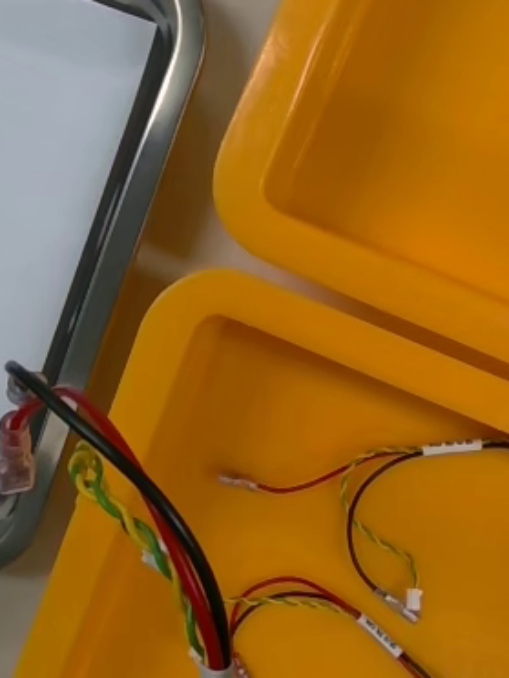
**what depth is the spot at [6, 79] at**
283 mm

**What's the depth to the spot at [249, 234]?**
221 mm

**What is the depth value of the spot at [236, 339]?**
290 mm

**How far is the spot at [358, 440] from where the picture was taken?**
291 mm

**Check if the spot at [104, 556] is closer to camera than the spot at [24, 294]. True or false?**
True

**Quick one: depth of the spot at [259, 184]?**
219 mm

